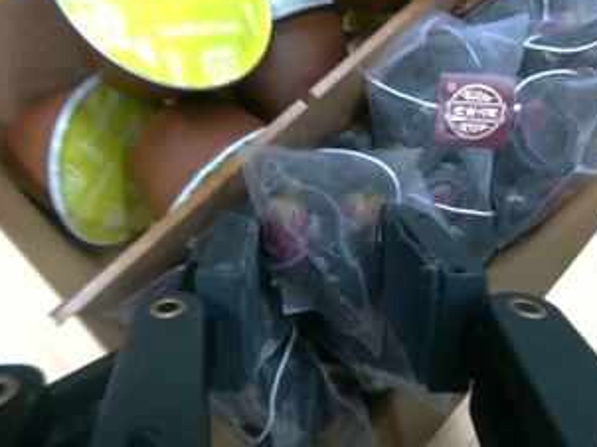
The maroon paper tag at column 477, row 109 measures 0.8 in across.
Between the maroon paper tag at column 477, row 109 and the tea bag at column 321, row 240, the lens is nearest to the tea bag.
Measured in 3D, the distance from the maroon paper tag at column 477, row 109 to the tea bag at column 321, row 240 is 2.5 in.
